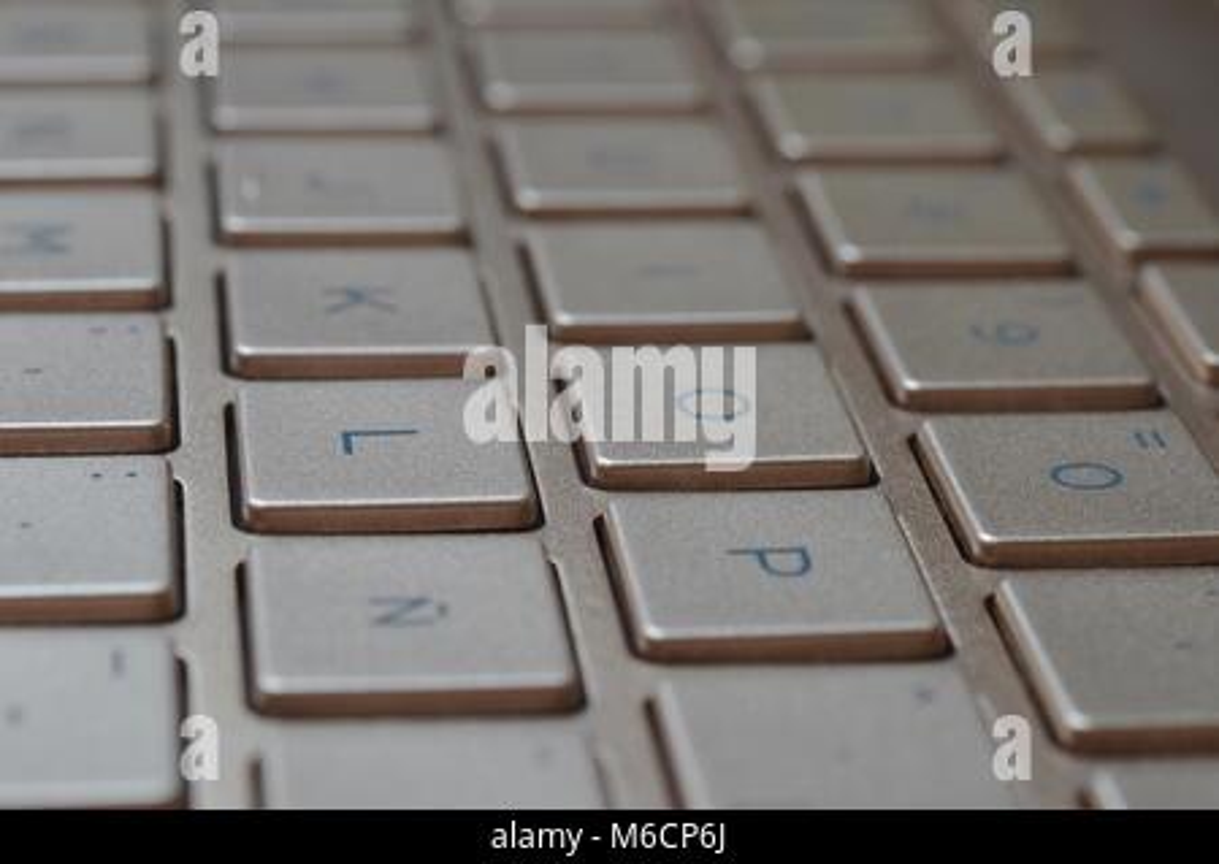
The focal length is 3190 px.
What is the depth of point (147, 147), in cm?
19.3
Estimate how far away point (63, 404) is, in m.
0.16
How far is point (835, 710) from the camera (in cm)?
14.6
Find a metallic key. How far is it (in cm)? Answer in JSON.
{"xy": [830, 740], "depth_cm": 14.4}
